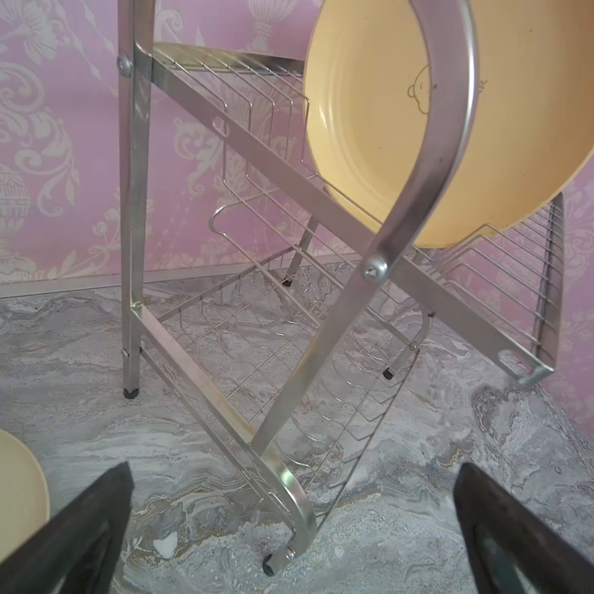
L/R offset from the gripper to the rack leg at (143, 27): 2.8 in left
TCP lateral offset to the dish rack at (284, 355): 0.3 in left
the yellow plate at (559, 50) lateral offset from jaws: 6.1 in right
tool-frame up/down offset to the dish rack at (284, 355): 8.7 in down
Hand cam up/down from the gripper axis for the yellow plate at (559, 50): Up
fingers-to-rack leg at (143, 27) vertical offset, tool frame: 4.8 in up
